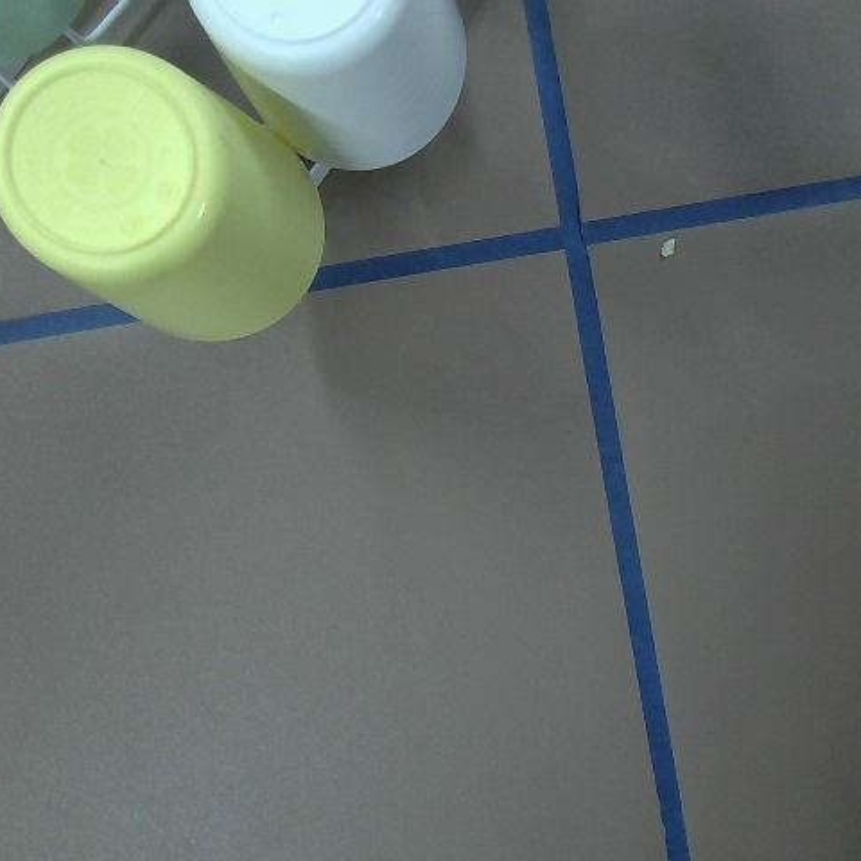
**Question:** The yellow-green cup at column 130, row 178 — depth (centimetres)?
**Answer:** It's 19.8cm away.

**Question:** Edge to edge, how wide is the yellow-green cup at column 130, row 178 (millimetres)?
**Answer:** Somewhere near 58mm.

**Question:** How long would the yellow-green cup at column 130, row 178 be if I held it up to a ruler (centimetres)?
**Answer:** 9.7cm, roughly.

